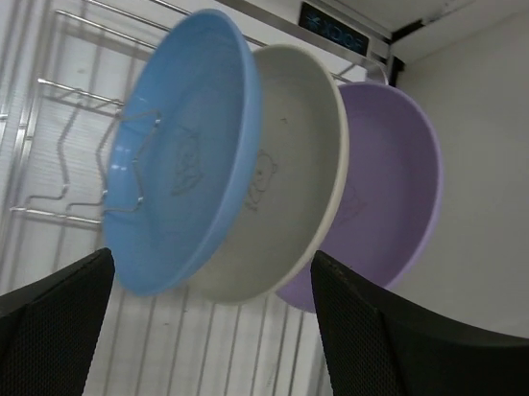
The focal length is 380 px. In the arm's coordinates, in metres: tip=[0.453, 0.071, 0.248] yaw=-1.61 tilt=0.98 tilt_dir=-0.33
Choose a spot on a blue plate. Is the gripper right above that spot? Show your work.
Blue plate: pixel (179, 154)
Spot straight below the gripper: (142, 245)
Error right in the picture ≈ 0.025 m
Error up in the picture ≈ 0.069 m
Picture right, in the arm's axes = (cos(yaw), sin(yaw)) = (cos(-1.61), sin(-1.61)) = (-0.039, -0.999)
Picture up, in the arm's axes = (-sin(yaw), cos(yaw)) = (0.999, -0.039)
Move = error right · picture right + error up · picture up = 0.025 · (-0.039, -0.999) + 0.069 · (0.999, -0.039) = (0.068, -0.028) m
Target = tip + move = (0.453, 0.071) + (0.068, -0.028) = (0.521, 0.043) m
Distance to move = √(0.068² + (-0.028)²) = 0.074 m
Lined up (within 0.02 m)? 0.074 ≥ 0.02, so no
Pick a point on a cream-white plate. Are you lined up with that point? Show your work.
Cream-white plate: pixel (299, 193)
Spot straight below the gripper: (142, 245)
Error right in the picture ≈ 0.094 m
Error up in the picture ≈ 0.037 m
Picture right, in the arm's axes = (cos(yaw), sin(yaw)) = (cos(-1.61), sin(-1.61)) = (-0.039, -0.999)
Picture up, in the arm's axes = (-sin(yaw), cos(yaw)) = (0.999, -0.039)
Move = error right · picture right + error up · picture up = 0.094 · (-0.039, -0.999) + 0.037 · (0.999, -0.039) = (0.033, -0.095) m
Target = tip + move = (0.453, 0.071) + (0.033, -0.095) = (0.486, -0.024) m
Distance to move = √(0.033² + (-0.095)²) = 0.101 m
Lined up (within 0.02 m)? 0.101 ≥ 0.02, so no
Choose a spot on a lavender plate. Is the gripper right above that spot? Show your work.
Lavender plate: pixel (395, 183)
Spot straight below the gripper: (142, 245)
Error right in the picture ≈ 0.180 m
Error up in the picture ≈ 0.048 m
Picture right, in the arm's axes = (cos(yaw), sin(yaw)) = (cos(-1.61), sin(-1.61)) = (-0.039, -0.999)
Picture up, in the arm's axes = (-sin(yaw), cos(yaw)) = (0.999, -0.039)
Move = error right · picture right + error up · picture up = 0.180 · (-0.039, -0.999) + 0.048 · (0.999, -0.039) = (0.041, -0.182) m
Target = tip + move = (0.453, 0.071) + (0.041, -0.182) = (0.494, -0.111) m
Distance to move = √(0.041² + (-0.182)²) = 0.187 m
Lined up (within 0.02 m)? 0.187 ≥ 0.02, so no
